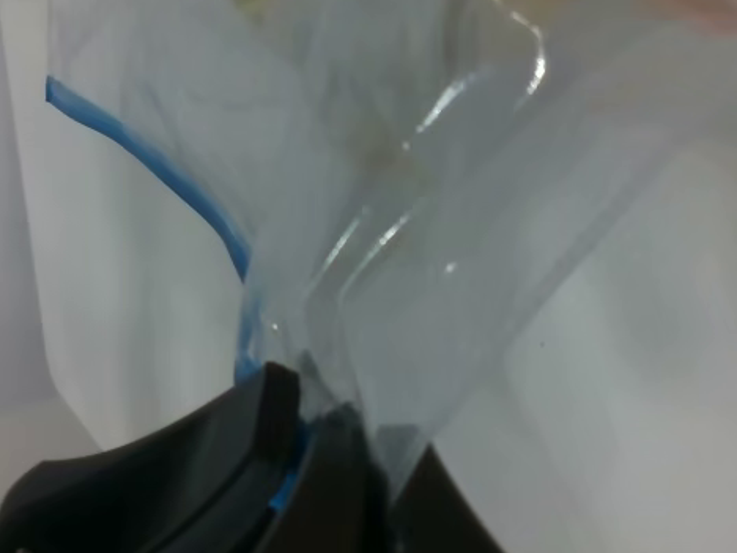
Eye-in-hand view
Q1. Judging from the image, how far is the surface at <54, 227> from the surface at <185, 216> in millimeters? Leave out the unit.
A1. 213

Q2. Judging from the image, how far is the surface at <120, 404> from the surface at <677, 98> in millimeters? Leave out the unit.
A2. 459

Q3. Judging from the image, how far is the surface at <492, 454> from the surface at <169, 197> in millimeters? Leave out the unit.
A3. 230

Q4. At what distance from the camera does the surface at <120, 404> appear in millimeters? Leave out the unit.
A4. 601

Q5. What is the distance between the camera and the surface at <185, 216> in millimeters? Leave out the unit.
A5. 454

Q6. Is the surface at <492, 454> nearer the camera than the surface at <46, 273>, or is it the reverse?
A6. surface at <492, 454>

